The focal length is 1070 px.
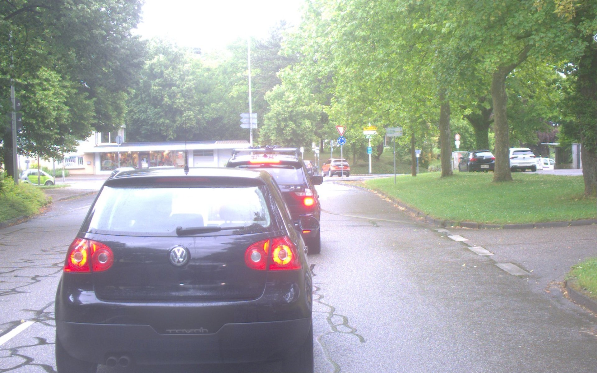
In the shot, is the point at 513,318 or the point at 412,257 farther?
the point at 412,257

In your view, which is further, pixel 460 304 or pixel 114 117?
pixel 114 117

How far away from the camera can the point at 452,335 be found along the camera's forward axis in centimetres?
942

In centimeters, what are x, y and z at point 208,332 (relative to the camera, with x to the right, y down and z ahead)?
(-54, 91, 651)

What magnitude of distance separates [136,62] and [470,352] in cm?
2567

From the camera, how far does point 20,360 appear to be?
8355 mm

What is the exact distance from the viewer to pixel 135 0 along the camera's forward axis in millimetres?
32374

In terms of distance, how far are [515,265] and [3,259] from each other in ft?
26.9

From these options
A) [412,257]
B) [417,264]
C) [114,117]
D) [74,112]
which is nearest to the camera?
[417,264]

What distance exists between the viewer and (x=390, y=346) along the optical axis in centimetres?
891

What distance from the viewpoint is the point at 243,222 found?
22.0ft

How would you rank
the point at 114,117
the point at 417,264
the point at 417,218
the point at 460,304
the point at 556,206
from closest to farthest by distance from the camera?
the point at 460,304
the point at 417,264
the point at 556,206
the point at 417,218
the point at 114,117

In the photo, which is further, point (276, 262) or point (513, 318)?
point (513, 318)

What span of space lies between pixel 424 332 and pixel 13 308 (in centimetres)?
447

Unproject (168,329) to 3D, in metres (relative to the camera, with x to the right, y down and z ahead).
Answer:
(-0.78, 0.89, 6.50)

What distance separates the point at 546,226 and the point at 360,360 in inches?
596

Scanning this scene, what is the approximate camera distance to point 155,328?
652 centimetres

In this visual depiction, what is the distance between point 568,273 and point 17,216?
63.0 feet

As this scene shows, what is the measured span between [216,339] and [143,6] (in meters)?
24.6

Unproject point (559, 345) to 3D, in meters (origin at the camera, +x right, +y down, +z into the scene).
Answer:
(2.23, 1.37, 9.03)

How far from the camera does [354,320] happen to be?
406 inches

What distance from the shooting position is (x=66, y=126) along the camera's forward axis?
59624 millimetres

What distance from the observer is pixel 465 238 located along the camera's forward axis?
2074 cm
